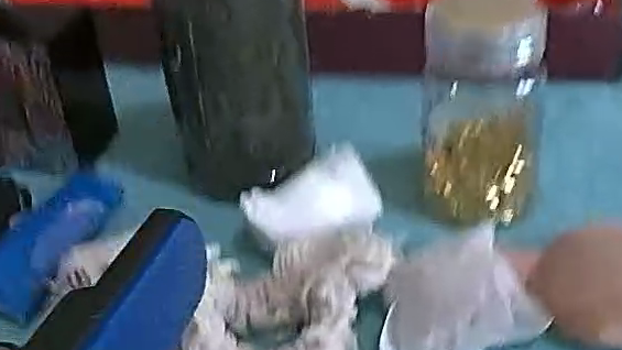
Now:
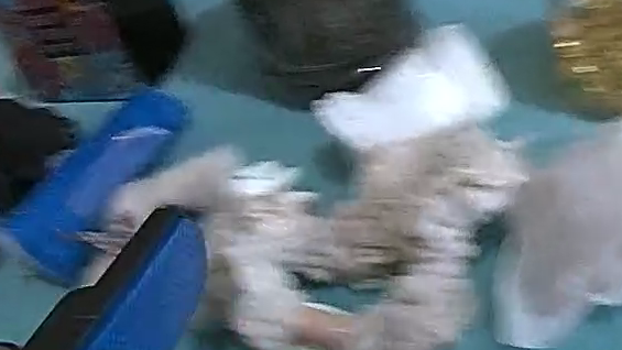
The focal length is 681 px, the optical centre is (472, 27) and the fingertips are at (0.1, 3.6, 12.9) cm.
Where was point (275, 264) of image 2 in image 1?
[214, 312]
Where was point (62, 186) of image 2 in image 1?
[19, 243]
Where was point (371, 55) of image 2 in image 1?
[282, 160]
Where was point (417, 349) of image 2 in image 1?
out of view
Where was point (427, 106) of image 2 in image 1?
[325, 207]
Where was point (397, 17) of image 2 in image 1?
[305, 133]
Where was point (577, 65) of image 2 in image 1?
[440, 183]
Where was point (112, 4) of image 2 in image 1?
[61, 91]
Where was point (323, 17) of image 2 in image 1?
[247, 127]
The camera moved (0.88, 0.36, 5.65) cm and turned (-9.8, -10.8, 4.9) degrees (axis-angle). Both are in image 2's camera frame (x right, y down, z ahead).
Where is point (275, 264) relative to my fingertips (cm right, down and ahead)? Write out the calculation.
Same point in image 1: (214, 312)
Lens distortion: too large to triangulate
Estimated depth: about 13.2 cm
Right of the camera: about -4.1 cm
Down from the camera: about 5.0 cm
Offset = (right, down, depth) - fingertips = (-4.1, 5.0, 13.2) - (0.1, 3.6, 12.9) = (-4.2, 1.4, 0.3) cm
Between the fingers? maybe
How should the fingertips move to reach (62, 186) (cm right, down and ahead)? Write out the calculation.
Same point in image 1: (19, 243)
Lens distortion: too large to triangulate
Estimated depth: about 17.2 cm
Right of the camera: about -12.2 cm
Down from the camera: about 4.7 cm
Offset = (right, down, depth) - fingertips = (-12.2, 4.7, 17.2) - (0.1, 3.6, 12.9) = (-12.3, 1.1, 4.3) cm
Between the fingers? no
